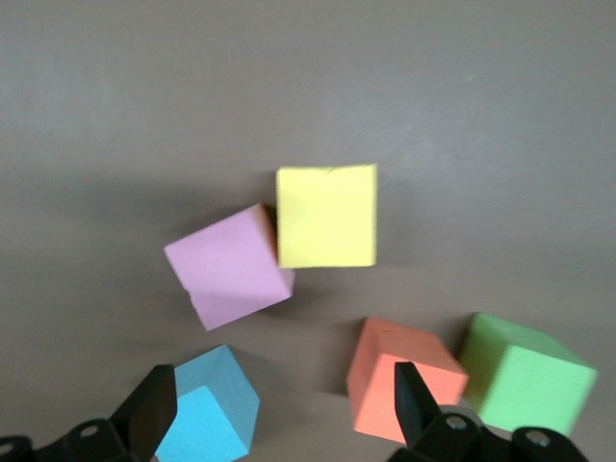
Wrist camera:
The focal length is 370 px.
Operator: In the camera image, which side of the light blue block seen at (207, 409), left or right, is the one farther from the gripper?
Robot: left
Operator: If this photo were mirrored by mistake, on which side of the green cube seen at (525, 385) would the orange block seen at (378, 397) appear, left or right?
Robot: right
Operator: If the gripper moved right, as seen from its wrist camera, would that carry it toward the green cube seen at (525, 385)?
Robot: yes
Operator: To put a marker next to the orange block seen at (378, 397) on the side nearest the light blue block seen at (207, 409), should it go on the right or left of the orange block seen at (378, 397) in the photo?
Robot: left
